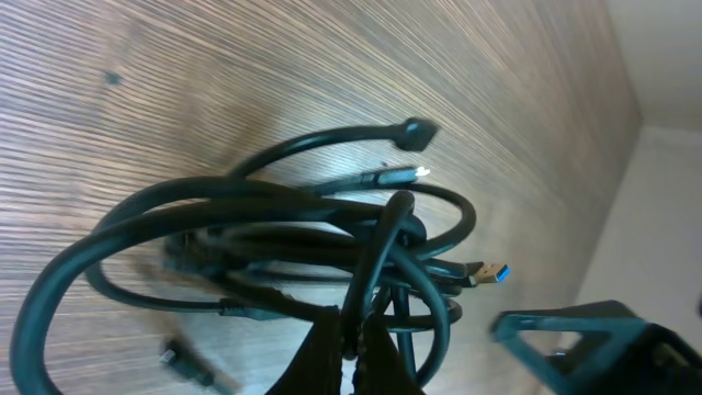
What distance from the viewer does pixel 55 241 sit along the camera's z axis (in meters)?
0.15

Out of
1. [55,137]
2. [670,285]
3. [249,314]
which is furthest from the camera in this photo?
[670,285]

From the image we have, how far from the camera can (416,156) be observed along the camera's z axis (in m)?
0.29

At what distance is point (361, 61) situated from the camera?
0.754 feet

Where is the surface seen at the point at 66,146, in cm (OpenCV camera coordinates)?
(-11.6, -2.1, 14.3)

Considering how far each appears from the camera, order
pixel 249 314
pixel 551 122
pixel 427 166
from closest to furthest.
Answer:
pixel 249 314 < pixel 427 166 < pixel 551 122

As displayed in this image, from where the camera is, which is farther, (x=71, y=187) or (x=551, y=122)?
(x=551, y=122)

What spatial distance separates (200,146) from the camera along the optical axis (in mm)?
178

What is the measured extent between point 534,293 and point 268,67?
57.7 cm

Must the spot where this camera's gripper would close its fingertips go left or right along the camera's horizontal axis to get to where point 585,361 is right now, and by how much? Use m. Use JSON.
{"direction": "right", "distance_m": 0.131}

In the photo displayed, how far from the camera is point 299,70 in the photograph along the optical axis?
203 mm

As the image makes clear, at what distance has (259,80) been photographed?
18.9 centimetres

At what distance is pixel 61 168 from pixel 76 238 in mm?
31

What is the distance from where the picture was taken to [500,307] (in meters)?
0.51

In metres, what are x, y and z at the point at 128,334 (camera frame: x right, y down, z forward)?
(-0.113, 0.069, 0.179)

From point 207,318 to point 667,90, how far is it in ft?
2.64

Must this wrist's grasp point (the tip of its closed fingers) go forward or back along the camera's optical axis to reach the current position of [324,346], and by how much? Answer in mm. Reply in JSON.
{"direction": "back", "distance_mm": 26}

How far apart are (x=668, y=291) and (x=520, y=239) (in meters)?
0.45

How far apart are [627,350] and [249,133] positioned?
0.24m

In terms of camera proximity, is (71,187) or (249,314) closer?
(71,187)

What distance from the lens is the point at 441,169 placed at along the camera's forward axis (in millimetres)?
320

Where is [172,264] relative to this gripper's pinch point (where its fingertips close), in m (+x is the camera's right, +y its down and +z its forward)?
(-0.092, 0.001, 0.088)

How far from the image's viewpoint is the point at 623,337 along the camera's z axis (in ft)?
0.62

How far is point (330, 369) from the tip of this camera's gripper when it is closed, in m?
0.03

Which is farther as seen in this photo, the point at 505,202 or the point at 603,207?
the point at 603,207

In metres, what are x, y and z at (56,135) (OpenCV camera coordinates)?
(-0.118, -0.025, 0.140)

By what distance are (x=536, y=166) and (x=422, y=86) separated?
0.26m
